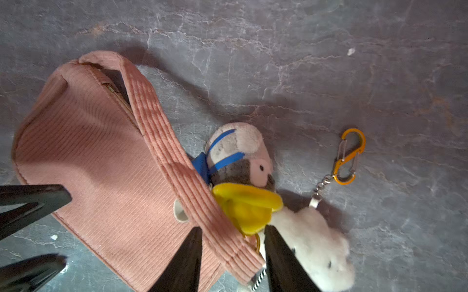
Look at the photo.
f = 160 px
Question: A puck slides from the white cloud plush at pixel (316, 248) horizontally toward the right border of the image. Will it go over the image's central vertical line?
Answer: no

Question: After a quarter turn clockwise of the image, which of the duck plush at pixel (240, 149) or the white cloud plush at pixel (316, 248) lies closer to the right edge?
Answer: the duck plush

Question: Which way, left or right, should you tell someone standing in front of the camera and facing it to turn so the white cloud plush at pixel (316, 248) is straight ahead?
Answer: left

